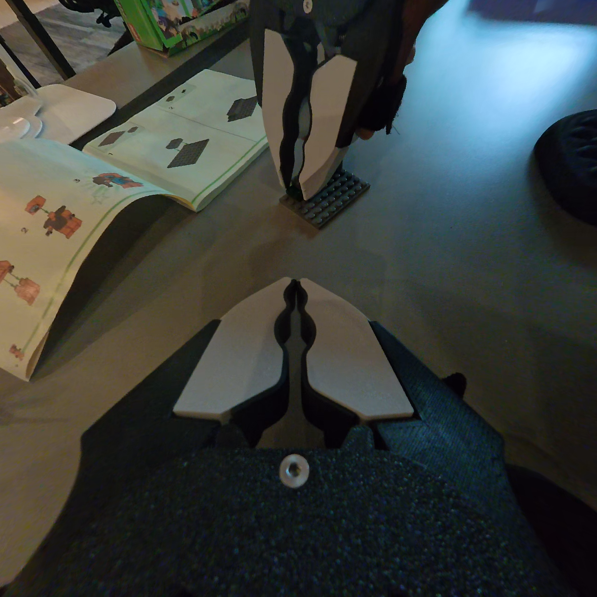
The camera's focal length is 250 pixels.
Operator: From this vantage point, how far off is the grey-brown tabletop @ 420,290?
Options: 17.2 cm | 26.8 cm
Robot: 17.2 cm
Operator: I'd like the distance from the camera to the open paper instruction booklet @ 181,151.
Options: 55.9 cm | 25.8 cm | 11.9 cm
Robot: 25.8 cm
Operator: What's the camera's distance to the green cardboard set box @ 168,22?
Options: 34.9 cm | 61.9 cm | 19.7 cm
Robot: 34.9 cm
Operator: the depth at point 519,358?
Options: 14.7 cm | 29.9 cm
Robot: 14.7 cm
Operator: Tell me how far into the scene point 432,23 sits, measured from the camera.
Options: 49.1 cm | 34.4 cm
Robot: 34.4 cm
Operator: Checking: how far is the green cardboard set box @ 168,22 from the open paper instruction booklet @ 181,151?
Options: 12.5 cm | 6.0 cm | 53.2 cm | 25.7 cm
Robot: 25.7 cm
